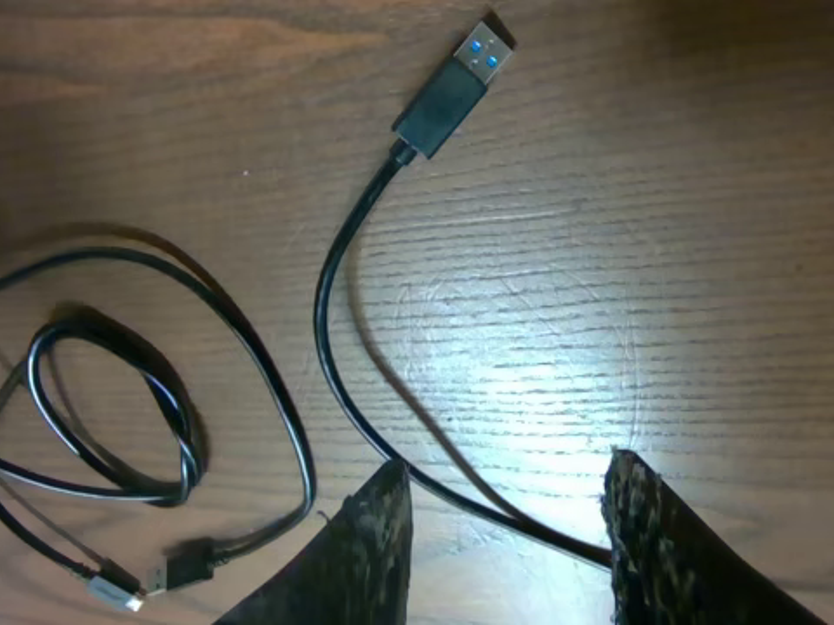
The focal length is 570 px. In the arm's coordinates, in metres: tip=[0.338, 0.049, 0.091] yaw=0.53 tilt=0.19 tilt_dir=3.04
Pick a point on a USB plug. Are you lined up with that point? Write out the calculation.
USB plug: at (456, 87)
Going straight down, the gripper lands at: (543, 321)
Error right in the picture ≈ -0.026 m
Error up in the picture ≈ 0.073 m
Picture right, in the arm's axes = (cos(yaw), sin(yaw)) = (cos(0.53), sin(0.53)) = (0.863, 0.506)
Picture up, in the arm's axes = (-sin(yaw), cos(yaw)) = (-0.506, 0.863)
Move = error right · picture right + error up · picture up = -0.026 · (0.863, 0.506) + 0.073 · (-0.506, 0.863) = (-0.059, 0.050) m
New position = tip + move = (0.338, 0.049) + (-0.059, 0.050) = (0.279, 0.099) m
Distance to move = √((-0.059)² + 0.050²) = 0.077 m
Lined up (within 0.02 m)? 0.077 ≥ 0.02, so no
